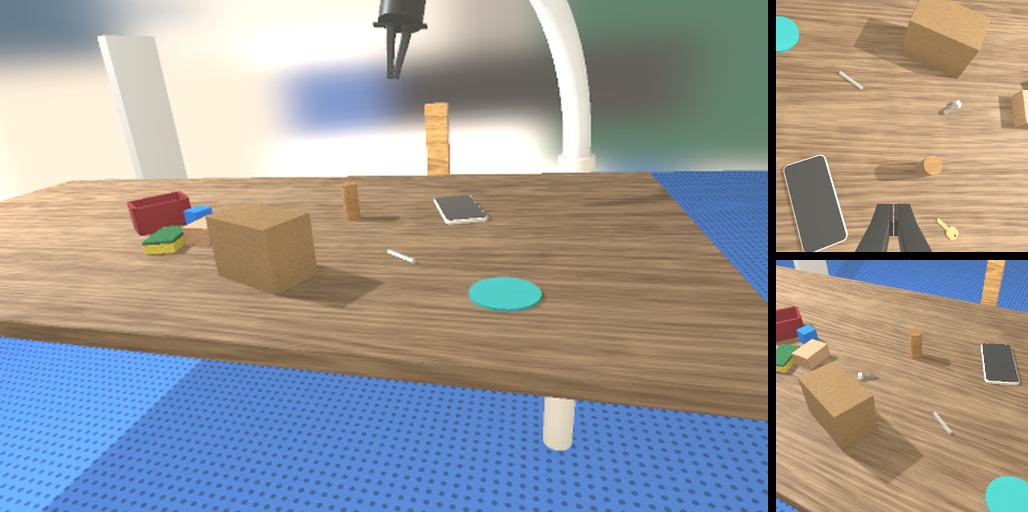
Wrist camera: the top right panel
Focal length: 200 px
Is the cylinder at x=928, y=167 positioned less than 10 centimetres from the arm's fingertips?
No
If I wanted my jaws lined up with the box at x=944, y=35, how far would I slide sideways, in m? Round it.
0.09 right
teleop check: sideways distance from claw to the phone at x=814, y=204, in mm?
139 left
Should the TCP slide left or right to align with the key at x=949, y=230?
right
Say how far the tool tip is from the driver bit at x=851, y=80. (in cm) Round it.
35
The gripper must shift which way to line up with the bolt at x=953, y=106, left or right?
right
